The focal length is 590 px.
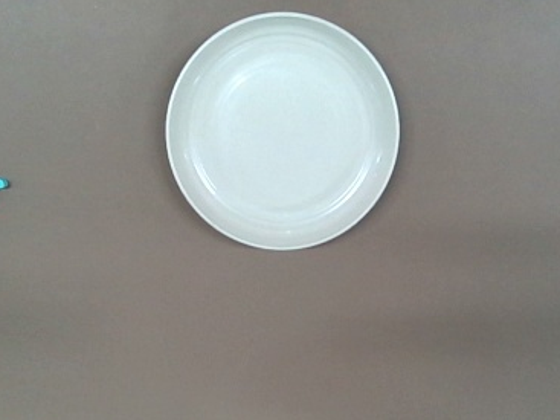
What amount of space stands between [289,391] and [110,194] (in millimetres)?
261

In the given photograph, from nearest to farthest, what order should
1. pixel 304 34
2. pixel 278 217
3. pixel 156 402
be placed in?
pixel 304 34 < pixel 278 217 < pixel 156 402

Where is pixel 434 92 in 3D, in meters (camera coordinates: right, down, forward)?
(0.135, -0.102, 0.527)

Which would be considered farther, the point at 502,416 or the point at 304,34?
the point at 502,416

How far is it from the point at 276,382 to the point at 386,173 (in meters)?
0.237

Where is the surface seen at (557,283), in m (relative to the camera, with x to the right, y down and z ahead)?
(0.269, 0.071, 0.564)

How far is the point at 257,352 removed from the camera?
0.578 m

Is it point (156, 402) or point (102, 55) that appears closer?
point (102, 55)

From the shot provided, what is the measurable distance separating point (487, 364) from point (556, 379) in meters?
0.075

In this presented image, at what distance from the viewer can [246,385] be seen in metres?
0.586

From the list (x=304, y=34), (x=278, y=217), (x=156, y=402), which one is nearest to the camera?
(x=304, y=34)

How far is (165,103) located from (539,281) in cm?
38.8

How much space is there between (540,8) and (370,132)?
0.176m

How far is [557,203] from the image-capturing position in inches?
21.56

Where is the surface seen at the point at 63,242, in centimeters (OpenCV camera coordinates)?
(-20.4, 3.1, 55.5)

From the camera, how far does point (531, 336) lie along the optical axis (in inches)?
22.63

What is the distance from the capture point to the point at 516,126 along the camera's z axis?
533 millimetres

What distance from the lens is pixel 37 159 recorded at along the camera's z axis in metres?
0.538

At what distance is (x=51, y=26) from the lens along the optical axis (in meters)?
0.516

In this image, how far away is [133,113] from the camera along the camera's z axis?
531 millimetres

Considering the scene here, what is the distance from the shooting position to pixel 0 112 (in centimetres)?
53.0

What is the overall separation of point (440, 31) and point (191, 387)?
407mm

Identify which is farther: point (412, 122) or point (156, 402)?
point (156, 402)
